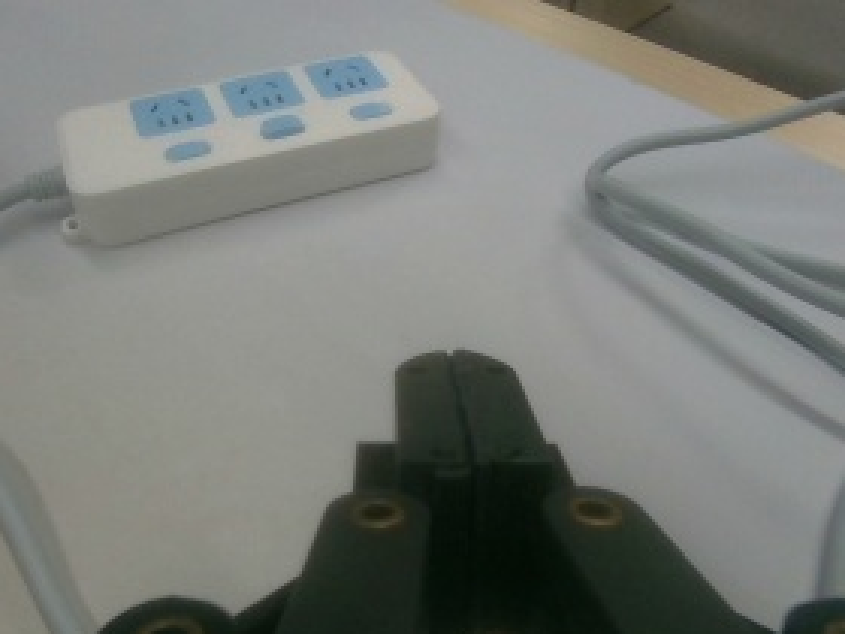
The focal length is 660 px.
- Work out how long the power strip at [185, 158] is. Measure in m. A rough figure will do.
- 0.16 m.
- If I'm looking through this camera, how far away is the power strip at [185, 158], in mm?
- 275 mm.
